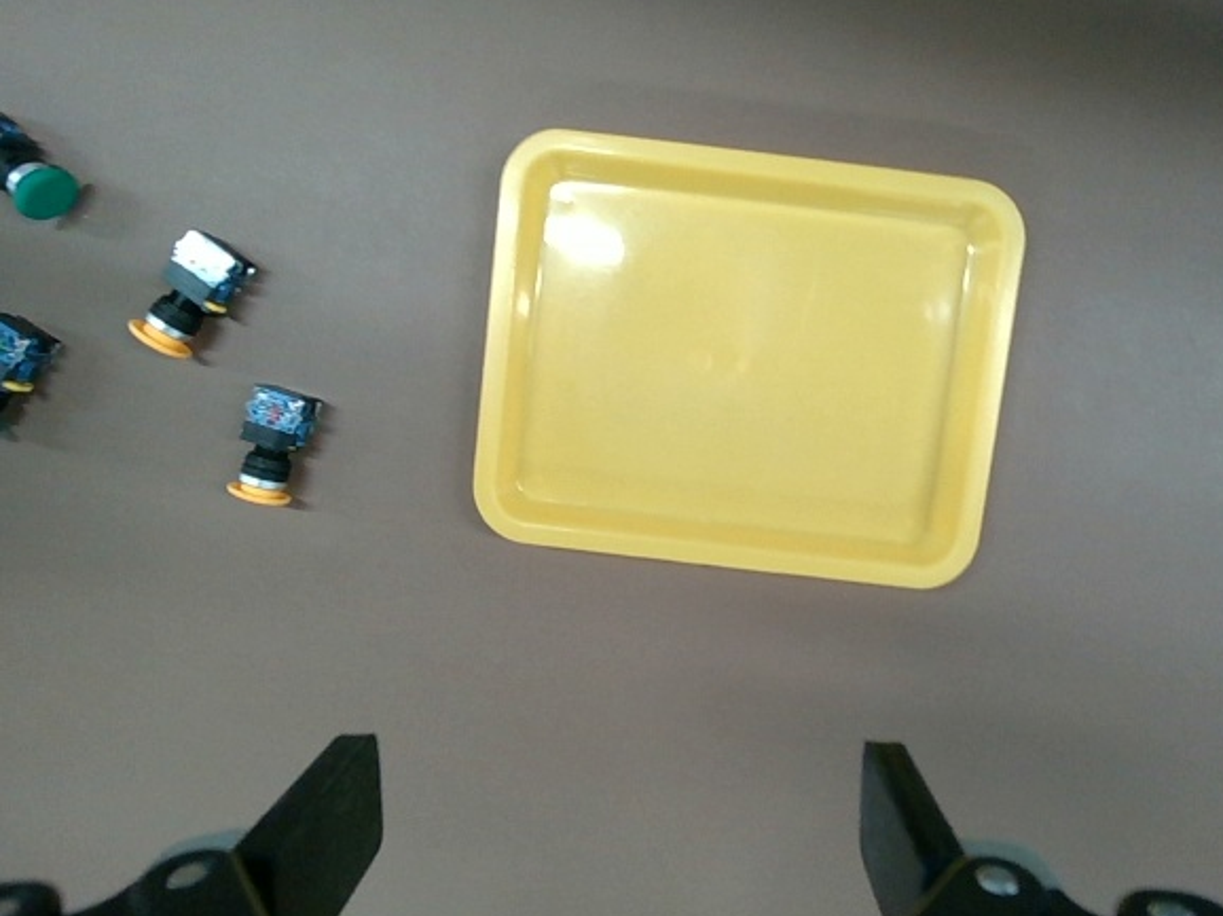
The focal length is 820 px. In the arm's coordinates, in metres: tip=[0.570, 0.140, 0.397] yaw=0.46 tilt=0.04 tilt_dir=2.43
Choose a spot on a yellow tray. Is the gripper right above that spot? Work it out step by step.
Yellow tray: pixel (745, 358)
Spot straight below the gripper: (670, 498)
Offset right in the image ~ 0.053 m
Offset up in the image ~ 0.095 m
Image right, in the arm's axes = (cos(yaw), sin(yaw)) = (cos(0.46), sin(0.46)) = (0.896, 0.444)
Image up, in the arm's axes = (-sin(yaw), cos(yaw)) = (-0.444, 0.896)
Move = offset right * image right + offset up * image up = 0.053 * (0.896, 0.444) + 0.095 * (-0.444, 0.896) = (0.005, 0.109) m
Goal = tip + move = (0.570, 0.140) + (0.005, 0.109) = (0.575, 0.249) m
Distance to move = sqrt(0.005**2 + 0.109**2) = 0.109 m
Lined up (within 0.02 m)? 0.109 >= 0.02, so no
